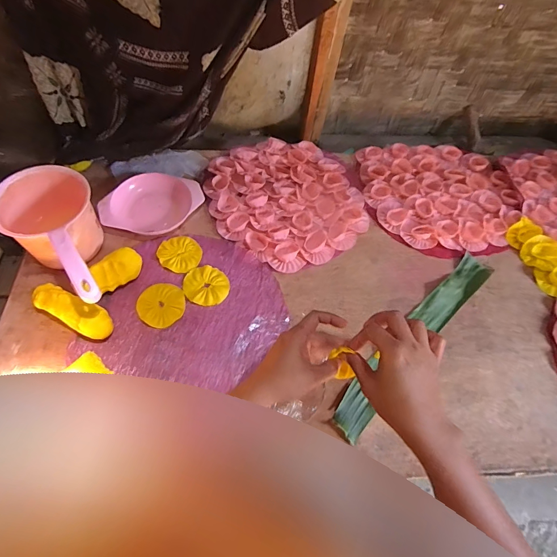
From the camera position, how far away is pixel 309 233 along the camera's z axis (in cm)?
67.3

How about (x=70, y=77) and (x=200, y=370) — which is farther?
(x=70, y=77)

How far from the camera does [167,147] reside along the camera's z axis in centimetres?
73.4

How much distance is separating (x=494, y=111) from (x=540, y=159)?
207 millimetres

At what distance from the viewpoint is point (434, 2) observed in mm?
704

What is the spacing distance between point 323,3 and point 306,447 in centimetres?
84.4

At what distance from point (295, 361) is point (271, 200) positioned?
395 mm

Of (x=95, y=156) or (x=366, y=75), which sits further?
(x=366, y=75)

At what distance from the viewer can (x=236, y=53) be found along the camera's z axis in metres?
0.593

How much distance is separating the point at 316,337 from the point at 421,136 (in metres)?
0.826

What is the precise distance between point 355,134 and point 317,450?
81.9 centimetres

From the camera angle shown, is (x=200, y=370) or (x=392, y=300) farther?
(x=392, y=300)

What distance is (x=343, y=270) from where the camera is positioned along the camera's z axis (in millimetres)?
658

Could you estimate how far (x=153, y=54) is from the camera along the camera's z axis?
23.98 inches

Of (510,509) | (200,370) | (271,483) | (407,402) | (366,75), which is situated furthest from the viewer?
(510,509)

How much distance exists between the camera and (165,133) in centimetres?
71.1

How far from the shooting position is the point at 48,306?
0.526 meters

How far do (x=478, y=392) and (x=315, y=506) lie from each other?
388 millimetres

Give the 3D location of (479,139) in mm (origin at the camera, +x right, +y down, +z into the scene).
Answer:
(519, -363, 910)

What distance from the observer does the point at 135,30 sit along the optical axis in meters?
0.571

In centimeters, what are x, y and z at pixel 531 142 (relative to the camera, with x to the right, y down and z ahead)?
(76.5, -41.4, 107.0)

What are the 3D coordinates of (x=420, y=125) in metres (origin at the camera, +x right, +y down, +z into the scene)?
(0.394, -0.429, 0.972)

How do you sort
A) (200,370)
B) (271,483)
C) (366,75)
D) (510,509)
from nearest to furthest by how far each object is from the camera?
(200,370) → (271,483) → (366,75) → (510,509)
